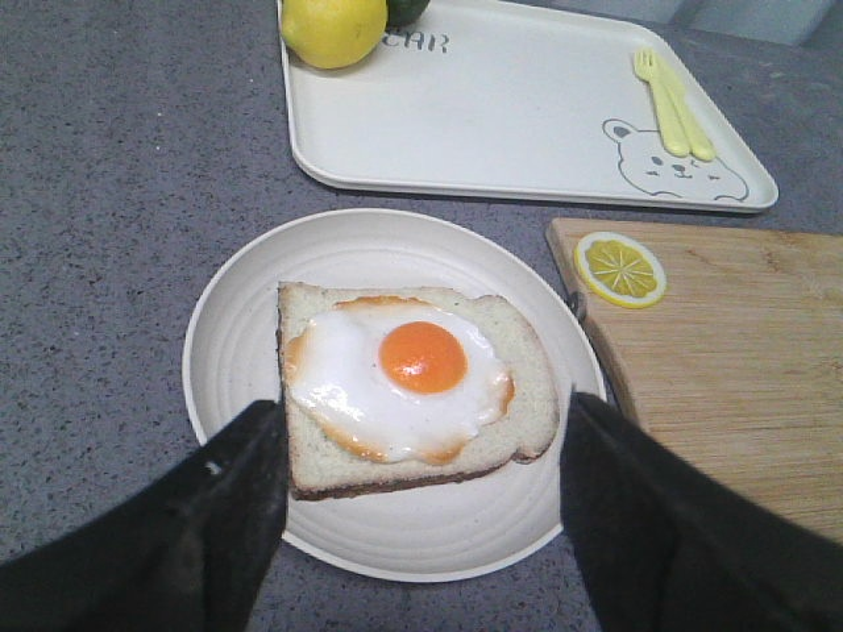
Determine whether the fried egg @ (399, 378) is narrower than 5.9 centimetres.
no
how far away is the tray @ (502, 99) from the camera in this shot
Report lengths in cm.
52.0 centimetres.
